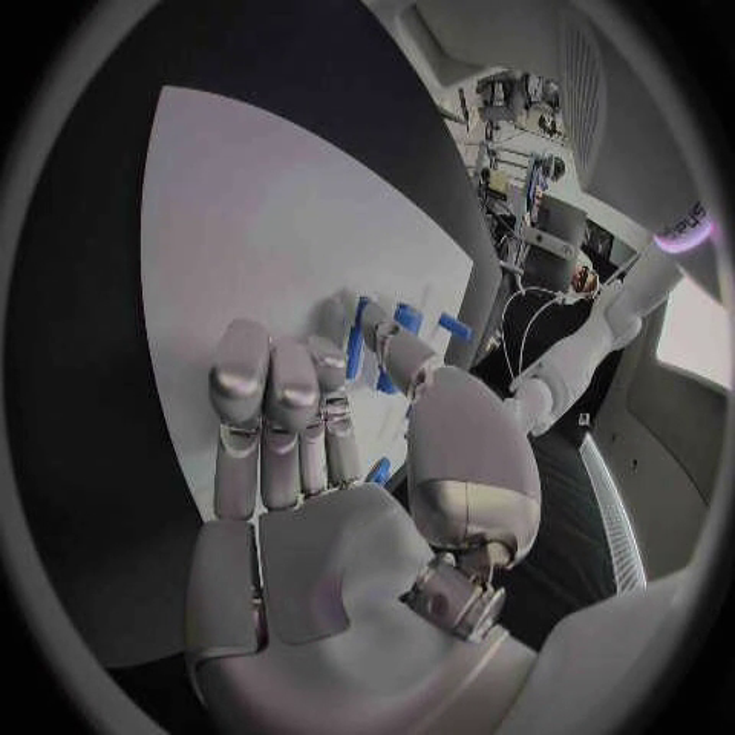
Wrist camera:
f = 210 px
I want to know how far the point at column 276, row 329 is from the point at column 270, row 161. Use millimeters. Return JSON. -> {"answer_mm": 74}
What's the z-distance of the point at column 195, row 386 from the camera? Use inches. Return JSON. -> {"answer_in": 3.4}
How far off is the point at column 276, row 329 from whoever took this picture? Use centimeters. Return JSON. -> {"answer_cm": 11.3}
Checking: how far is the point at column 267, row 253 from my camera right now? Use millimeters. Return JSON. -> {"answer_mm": 93}
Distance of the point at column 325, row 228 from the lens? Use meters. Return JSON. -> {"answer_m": 0.111}
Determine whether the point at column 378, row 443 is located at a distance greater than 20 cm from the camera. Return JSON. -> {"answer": true}
